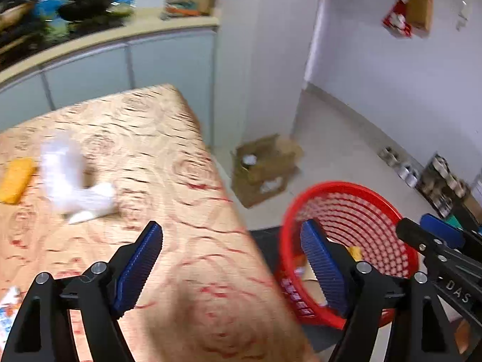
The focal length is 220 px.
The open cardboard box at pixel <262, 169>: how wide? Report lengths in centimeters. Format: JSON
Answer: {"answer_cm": 38}
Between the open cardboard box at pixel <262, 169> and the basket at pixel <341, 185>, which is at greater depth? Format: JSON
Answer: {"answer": "open cardboard box"}
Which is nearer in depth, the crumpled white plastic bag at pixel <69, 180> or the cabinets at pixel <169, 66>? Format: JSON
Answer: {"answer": "crumpled white plastic bag"}
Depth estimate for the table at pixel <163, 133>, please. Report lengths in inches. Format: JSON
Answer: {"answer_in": 13}
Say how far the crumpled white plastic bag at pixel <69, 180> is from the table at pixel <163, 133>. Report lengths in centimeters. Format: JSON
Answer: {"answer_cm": 17}
